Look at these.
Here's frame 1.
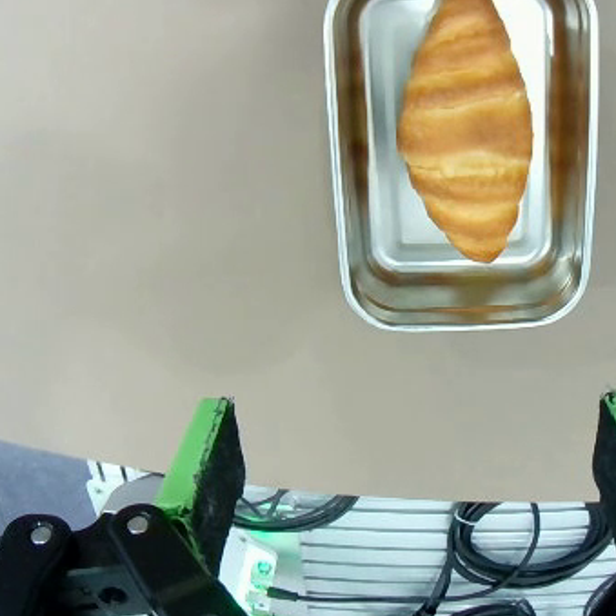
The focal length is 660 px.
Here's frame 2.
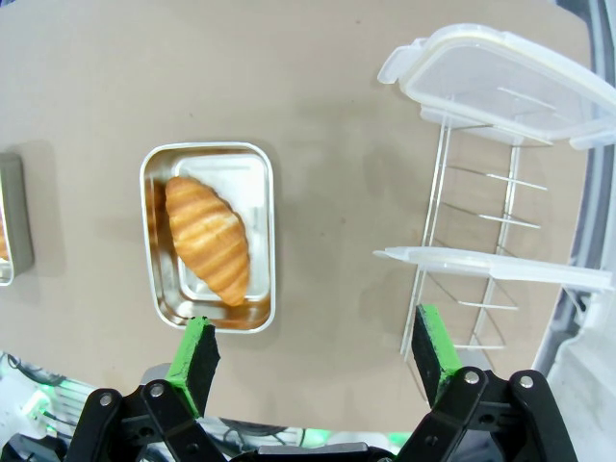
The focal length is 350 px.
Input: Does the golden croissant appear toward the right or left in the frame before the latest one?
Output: Right
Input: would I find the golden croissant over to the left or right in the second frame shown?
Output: Left
